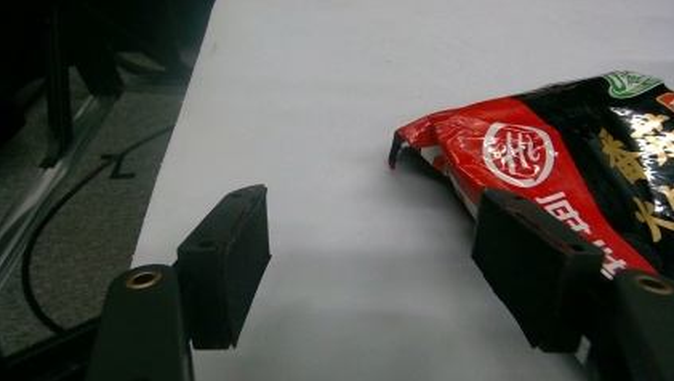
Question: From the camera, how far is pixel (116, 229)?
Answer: The range from the camera to pixel (116, 229) is 0.830 meters.

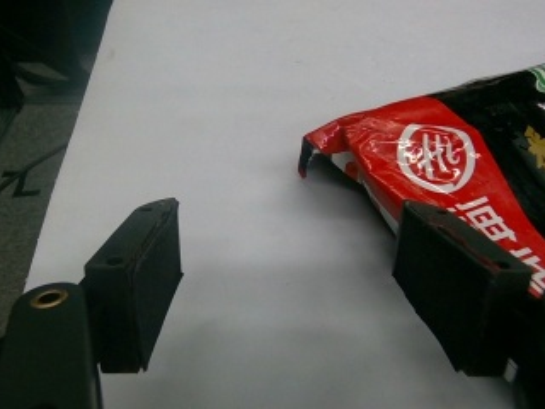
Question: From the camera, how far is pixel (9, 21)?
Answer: The range from the camera to pixel (9, 21) is 1.052 meters.

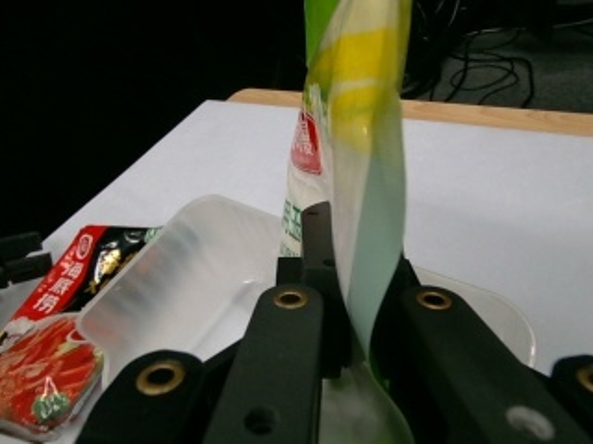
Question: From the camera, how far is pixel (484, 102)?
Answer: The range from the camera to pixel (484, 102) is 1.416 meters.

